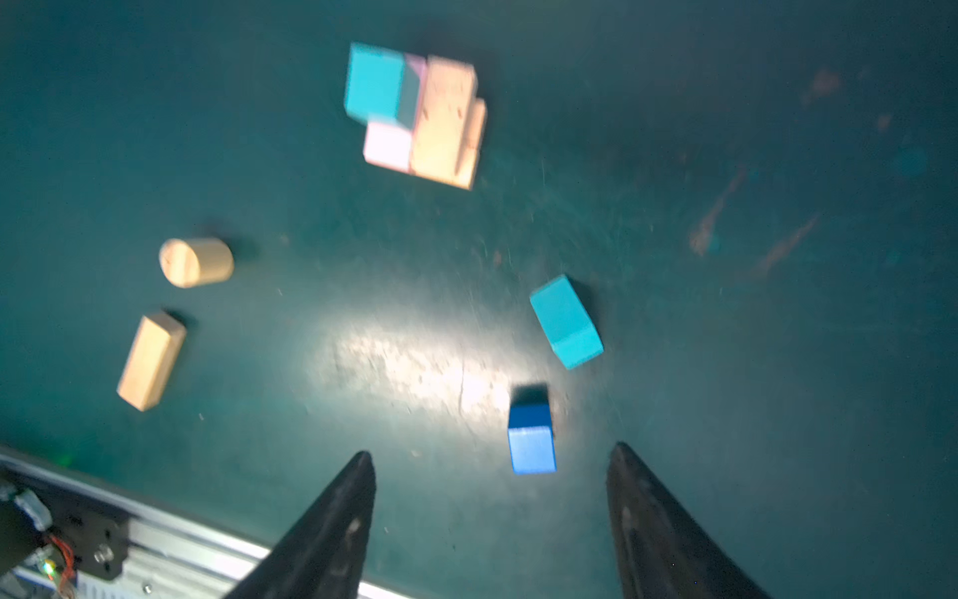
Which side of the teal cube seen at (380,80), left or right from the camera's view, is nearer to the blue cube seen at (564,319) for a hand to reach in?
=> right
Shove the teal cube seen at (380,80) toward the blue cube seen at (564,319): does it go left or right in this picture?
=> right
